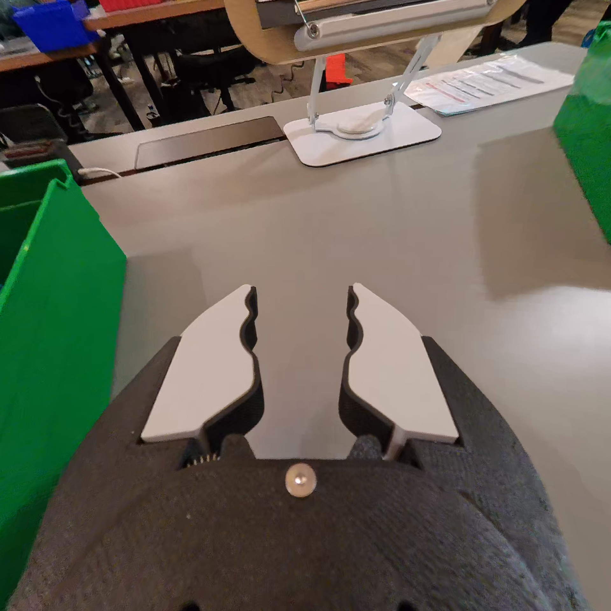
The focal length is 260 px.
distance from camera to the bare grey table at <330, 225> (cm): 30.0
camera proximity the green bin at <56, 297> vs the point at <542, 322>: green bin at <56, 297>
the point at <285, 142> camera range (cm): 43.0
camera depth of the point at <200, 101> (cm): 183.7
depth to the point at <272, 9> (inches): 9.4
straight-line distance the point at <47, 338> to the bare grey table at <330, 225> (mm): 262
